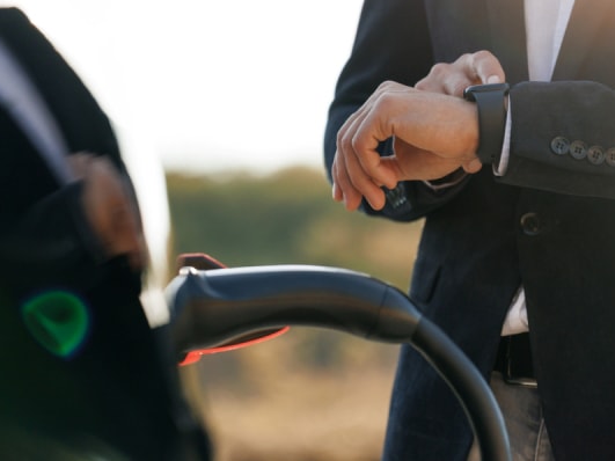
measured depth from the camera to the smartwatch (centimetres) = 116
